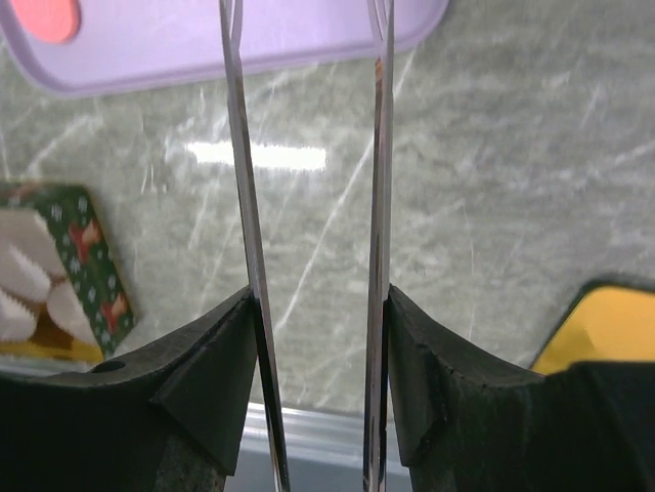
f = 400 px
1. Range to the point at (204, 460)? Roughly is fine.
About 87mm
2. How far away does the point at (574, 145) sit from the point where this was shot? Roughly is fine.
About 276mm
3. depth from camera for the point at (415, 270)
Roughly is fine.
About 345mm
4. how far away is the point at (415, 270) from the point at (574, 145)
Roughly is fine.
About 150mm
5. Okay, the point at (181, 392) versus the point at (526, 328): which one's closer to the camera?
The point at (181, 392)
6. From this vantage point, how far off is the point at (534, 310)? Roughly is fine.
About 348mm
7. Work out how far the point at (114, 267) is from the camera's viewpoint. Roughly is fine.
About 388mm
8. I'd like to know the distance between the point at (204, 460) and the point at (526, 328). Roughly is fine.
About 340mm
